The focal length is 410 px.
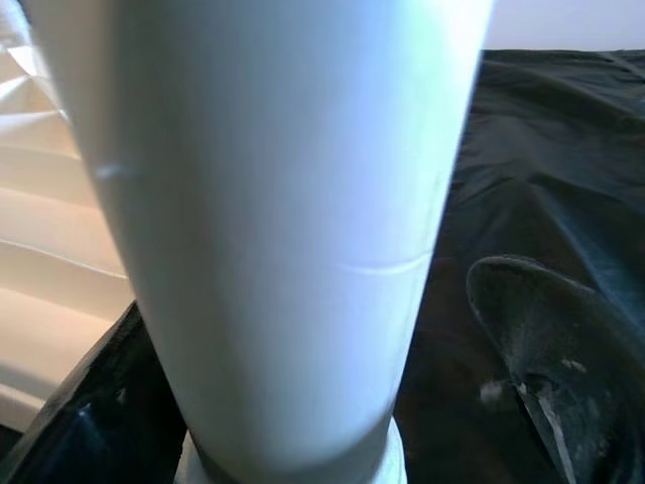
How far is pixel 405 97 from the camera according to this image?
0.162ft

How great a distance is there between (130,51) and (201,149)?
0.010 m

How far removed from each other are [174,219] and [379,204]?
0.085ft

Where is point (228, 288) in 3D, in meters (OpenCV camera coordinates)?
(-0.010, 0.006, 0.043)

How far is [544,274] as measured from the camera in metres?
0.081

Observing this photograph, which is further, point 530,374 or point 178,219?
point 530,374

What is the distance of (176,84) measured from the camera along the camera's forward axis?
0.035 meters

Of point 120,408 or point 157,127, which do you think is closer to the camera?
point 157,127

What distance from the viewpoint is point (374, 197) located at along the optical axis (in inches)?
1.94

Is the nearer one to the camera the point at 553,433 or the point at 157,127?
the point at 157,127

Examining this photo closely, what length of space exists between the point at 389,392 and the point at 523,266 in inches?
1.87

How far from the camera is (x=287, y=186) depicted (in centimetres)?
3.7

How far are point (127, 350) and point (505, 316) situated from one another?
0.240 ft

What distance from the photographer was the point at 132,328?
6.5 centimetres

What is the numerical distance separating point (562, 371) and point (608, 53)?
18.33 inches

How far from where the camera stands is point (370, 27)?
0.034 metres

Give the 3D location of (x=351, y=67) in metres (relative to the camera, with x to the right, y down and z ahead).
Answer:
(0.002, -0.015, 0.035)

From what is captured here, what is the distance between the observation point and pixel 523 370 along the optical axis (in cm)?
7.9

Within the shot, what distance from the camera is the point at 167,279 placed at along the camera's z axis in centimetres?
4.6

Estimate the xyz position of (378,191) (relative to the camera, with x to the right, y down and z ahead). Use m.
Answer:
(0.007, -0.006, 0.050)
